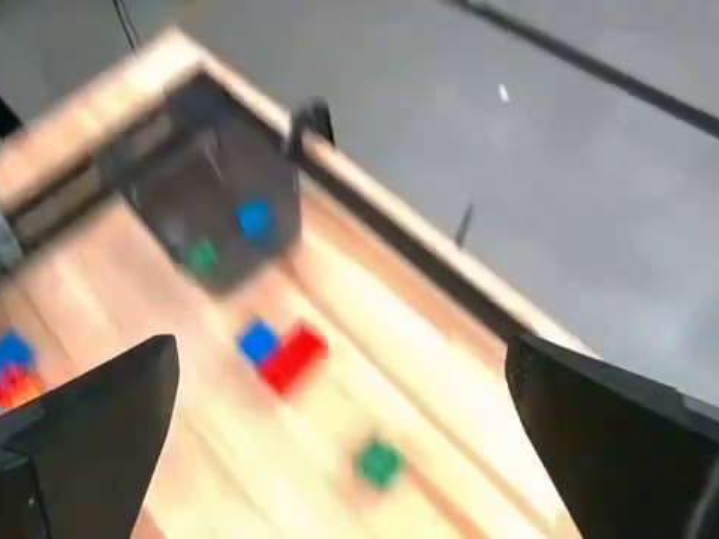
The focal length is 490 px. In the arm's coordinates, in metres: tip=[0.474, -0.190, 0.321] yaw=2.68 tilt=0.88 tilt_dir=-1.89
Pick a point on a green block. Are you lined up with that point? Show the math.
Green block: at (379, 463)
Where the gripper would land, going straight down: (382, 491)
Error right in the picture: about -0.001 m
Error up in the picture: about 0.018 m
Picture right, in the arm's axes = (cos(yaw), sin(yaw)) = (cos(2.68), sin(2.68)) = (-0.895, 0.445)
Picture up, in the arm's axes = (-sin(yaw), cos(yaw)) = (-0.445, -0.895)
Move = error right * picture right + error up * picture up = -0.001 * (-0.895, 0.445) + 0.018 * (-0.445, -0.895) = (-0.007, -0.017) m
New position = tip + move = (0.474, -0.190) + (-0.007, -0.017) = (0.467, -0.207) m
Length of the move = sqrt((-0.007)^2 + (-0.017)^2) = 0.018 m
Lined up (within 0.02 m)? 0.018 < 0.02, so yes
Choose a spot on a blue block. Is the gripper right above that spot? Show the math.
Blue block: at (256, 225)
Where the gripper would land, going straight down: (382, 491)
Error right in the picture: about -0.105 m
Error up in the picture: about 0.235 m
Picture right, in the arm's axes = (cos(yaw), sin(yaw)) = (cos(2.68), sin(2.68)) = (-0.895, 0.445)
Picture up, in the arm's axes = (-sin(yaw), cos(yaw)) = (-0.445, -0.895)
Move = error right * picture right + error up * picture up = -0.105 * (-0.895, 0.445) + 0.235 * (-0.445, -0.895) = (-0.011, -0.257) m
New position = tip + move = (0.474, -0.190) + (-0.011, -0.257) = (0.463, -0.447) m
Length of the move = sqrt((-0.011)^2 + (-0.257)^2) = 0.257 m
Lined up (within 0.02 m)? 0.257 >= 0.02, so no
